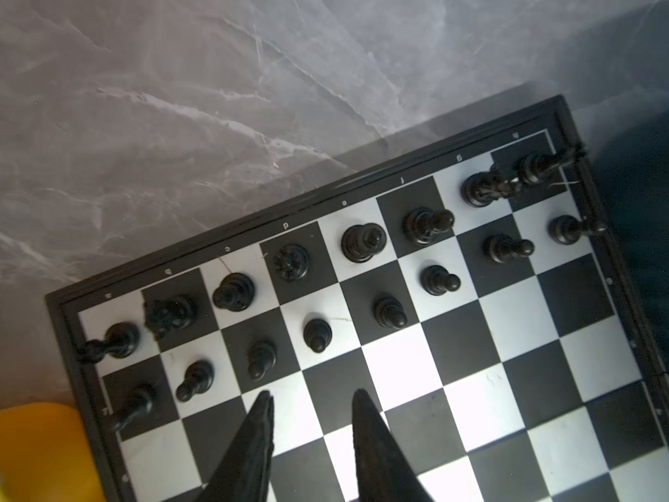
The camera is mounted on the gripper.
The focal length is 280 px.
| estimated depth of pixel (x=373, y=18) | 18.8 centimeters |
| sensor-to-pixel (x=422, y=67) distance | 18.9 centimeters |
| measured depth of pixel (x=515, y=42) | 19.5 centimeters |
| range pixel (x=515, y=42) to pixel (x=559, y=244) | 12.8 centimeters |
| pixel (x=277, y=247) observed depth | 15.8 centimeters |
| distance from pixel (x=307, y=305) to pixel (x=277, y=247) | 3.5 centimeters |
